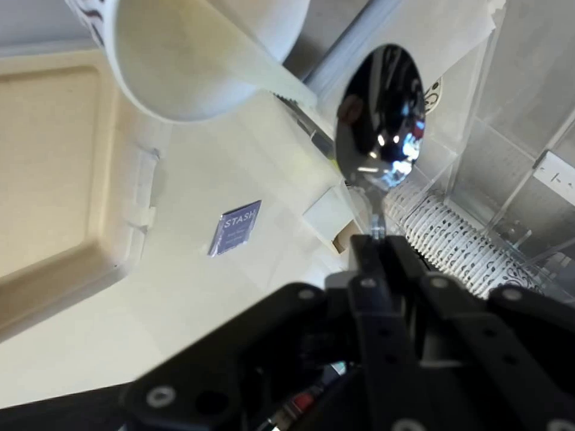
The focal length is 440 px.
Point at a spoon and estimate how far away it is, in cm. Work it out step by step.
Position in the image: (381, 109)
Endpoints: (336, 131), (419, 149)
Span in the image = √((419 − 336)² + (149 − 131)²) = 85 px
Physical span ≈ 3.2 cm
Depth = focal length × physical span / span in the image = 440 × 3.2 / 85 = 16.6 cm
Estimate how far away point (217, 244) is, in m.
0.550
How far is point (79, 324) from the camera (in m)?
0.448
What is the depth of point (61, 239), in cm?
34.1
